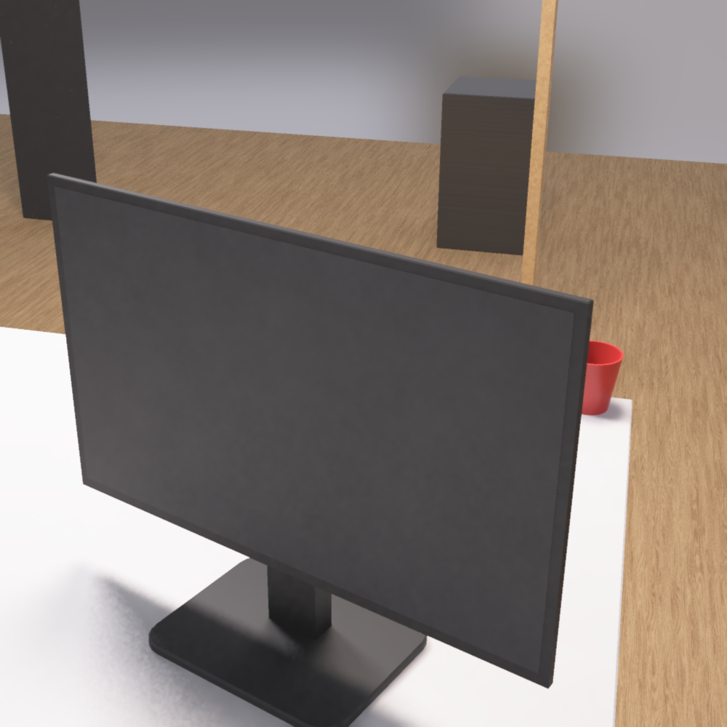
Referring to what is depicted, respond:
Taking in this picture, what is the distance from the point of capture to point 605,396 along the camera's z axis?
4.644 ft

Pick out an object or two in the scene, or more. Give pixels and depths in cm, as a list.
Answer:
- monitor [325,443]: 88.9 cm

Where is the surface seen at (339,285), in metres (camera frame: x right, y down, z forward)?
(-0.018, -0.059, 0.823)

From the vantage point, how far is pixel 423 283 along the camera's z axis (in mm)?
777

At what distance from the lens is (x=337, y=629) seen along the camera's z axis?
101.3cm

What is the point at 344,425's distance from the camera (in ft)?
2.855

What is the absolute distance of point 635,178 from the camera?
523.2cm

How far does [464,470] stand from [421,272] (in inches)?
6.05

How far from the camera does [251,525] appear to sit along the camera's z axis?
0.979 metres

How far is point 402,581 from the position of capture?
0.894 m

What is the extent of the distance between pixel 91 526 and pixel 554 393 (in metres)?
0.627

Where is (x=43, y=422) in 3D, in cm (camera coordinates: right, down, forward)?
(-40.8, 7.6, 139.4)

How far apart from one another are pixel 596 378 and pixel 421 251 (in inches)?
113.88

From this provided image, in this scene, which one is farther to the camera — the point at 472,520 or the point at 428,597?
the point at 428,597

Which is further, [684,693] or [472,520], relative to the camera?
[684,693]

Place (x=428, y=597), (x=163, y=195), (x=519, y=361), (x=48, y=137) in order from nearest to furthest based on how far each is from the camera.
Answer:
(x=519, y=361)
(x=428, y=597)
(x=48, y=137)
(x=163, y=195)

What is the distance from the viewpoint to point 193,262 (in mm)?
904

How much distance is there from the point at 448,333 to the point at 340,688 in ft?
1.156
